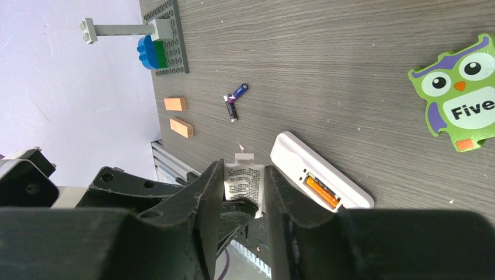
**Question:** How much approach distance remains between the fingertips and the green owl block located at column 454, row 84?
A. 2 inches B. 4 inches C. 1 inch D. 8 inches
**Answer:** A

**Question:** In the left-right direction, how far is the green owl block located at column 454, row 84 from the fingers?
A. 6 inches to the left B. 6 inches to the right
**Answer:** B

